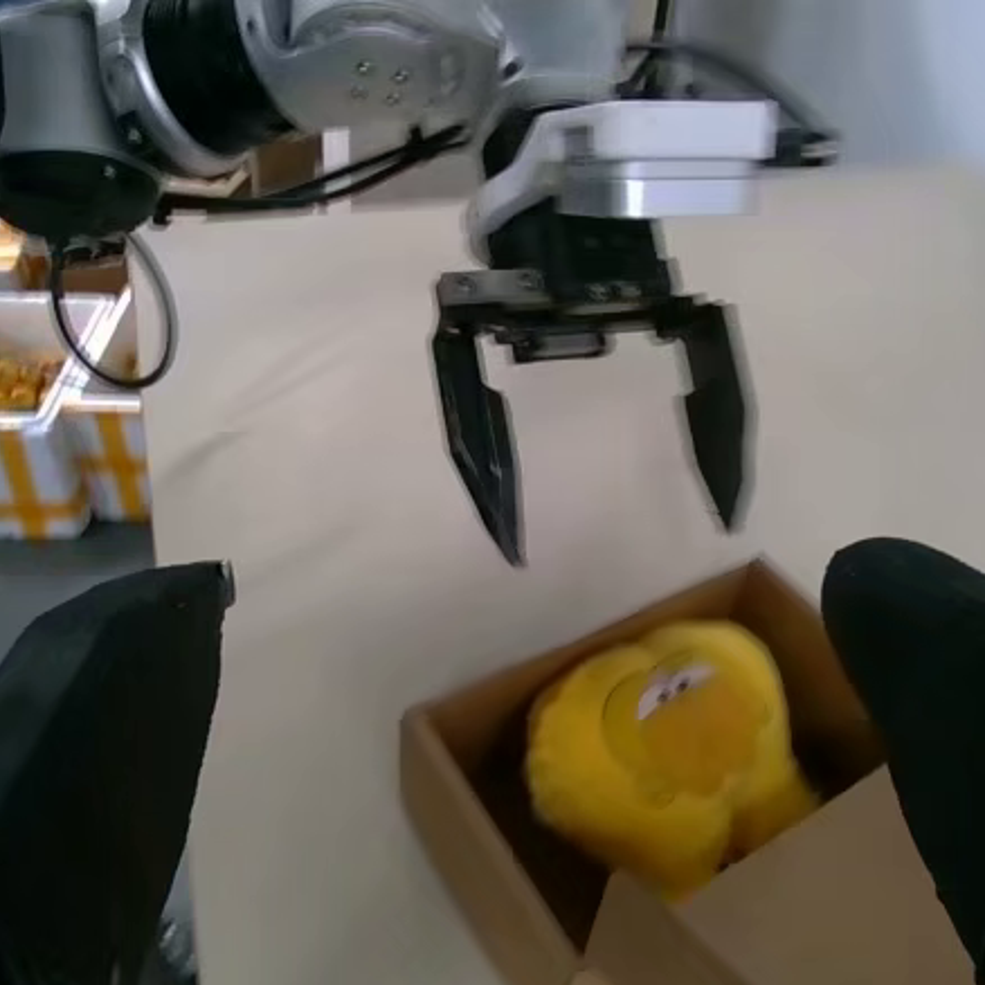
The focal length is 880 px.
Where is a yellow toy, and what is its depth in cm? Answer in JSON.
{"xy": [664, 770], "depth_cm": 24.6}
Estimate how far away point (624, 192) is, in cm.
22.1
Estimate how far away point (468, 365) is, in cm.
27.8
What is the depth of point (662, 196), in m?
0.219
